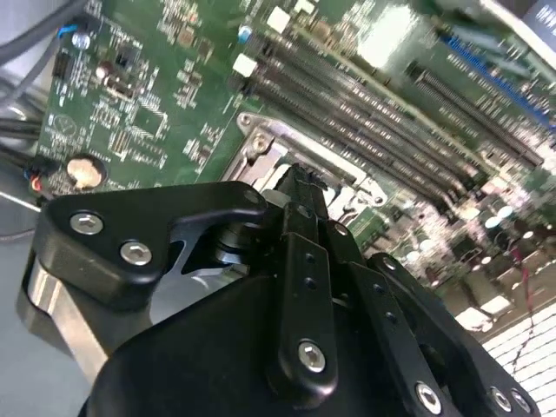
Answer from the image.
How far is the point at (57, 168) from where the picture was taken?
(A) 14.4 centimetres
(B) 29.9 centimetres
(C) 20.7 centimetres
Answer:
(C)
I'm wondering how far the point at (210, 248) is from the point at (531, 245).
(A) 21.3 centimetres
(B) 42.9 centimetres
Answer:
(A)
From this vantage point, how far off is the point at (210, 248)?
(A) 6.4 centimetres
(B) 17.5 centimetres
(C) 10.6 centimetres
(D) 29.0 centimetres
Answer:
(C)
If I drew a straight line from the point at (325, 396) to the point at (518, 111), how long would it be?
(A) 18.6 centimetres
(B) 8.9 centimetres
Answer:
(A)
